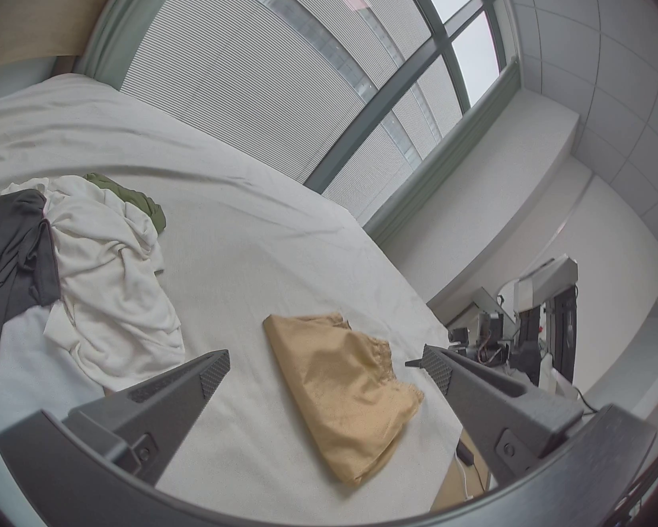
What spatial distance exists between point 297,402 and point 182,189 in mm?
473

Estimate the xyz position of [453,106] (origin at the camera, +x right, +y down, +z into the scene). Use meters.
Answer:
(1.167, -1.422, 1.414)

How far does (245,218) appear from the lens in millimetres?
488

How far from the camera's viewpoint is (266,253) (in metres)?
0.45

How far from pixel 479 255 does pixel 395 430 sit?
2.02m

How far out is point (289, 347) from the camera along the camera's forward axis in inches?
10.86

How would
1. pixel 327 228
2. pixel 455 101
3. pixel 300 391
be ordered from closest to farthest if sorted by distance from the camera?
pixel 300 391
pixel 327 228
pixel 455 101

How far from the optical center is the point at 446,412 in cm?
44.5

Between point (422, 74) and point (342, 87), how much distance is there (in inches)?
26.92

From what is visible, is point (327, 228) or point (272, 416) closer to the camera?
point (272, 416)

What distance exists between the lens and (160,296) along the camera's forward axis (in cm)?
19.8

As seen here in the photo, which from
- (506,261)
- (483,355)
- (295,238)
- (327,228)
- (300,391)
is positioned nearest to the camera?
(300,391)

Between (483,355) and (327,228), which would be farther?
(327,228)

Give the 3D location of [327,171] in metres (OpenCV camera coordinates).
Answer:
(-0.012, -0.652, 1.387)

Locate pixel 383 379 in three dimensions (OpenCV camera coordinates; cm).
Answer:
(10.6, 22.5, 36.9)

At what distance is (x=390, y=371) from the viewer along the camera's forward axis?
38.1 centimetres

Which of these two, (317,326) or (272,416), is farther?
(317,326)

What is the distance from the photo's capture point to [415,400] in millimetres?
309

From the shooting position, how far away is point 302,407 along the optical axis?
0.770 feet

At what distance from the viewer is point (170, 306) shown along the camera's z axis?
0.680 ft

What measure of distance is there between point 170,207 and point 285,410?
399 millimetres

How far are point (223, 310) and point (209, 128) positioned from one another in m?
1.07

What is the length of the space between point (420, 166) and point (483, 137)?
3.018 ft
